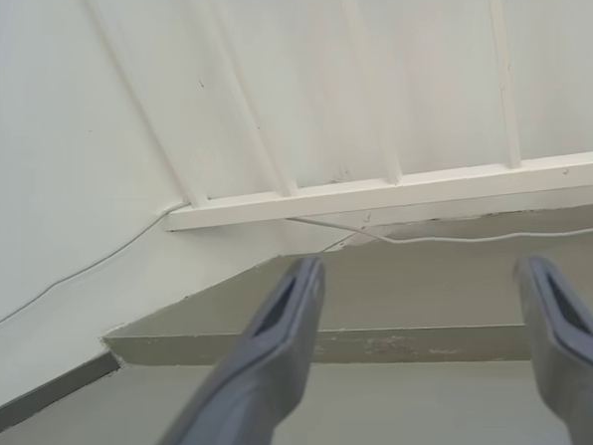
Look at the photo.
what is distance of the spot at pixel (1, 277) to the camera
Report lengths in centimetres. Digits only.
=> 94.5
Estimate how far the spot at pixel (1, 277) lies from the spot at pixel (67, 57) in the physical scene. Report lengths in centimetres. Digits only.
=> 39.1
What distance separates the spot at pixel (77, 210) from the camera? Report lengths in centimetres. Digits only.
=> 94.9
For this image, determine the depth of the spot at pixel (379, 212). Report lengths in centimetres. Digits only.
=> 102.9
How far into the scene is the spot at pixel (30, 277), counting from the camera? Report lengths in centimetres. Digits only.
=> 96.0
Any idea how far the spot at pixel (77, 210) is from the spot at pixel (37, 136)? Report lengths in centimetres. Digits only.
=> 13.6
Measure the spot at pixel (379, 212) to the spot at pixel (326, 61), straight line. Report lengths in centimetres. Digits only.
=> 32.2
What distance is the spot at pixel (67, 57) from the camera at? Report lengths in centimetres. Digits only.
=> 87.2
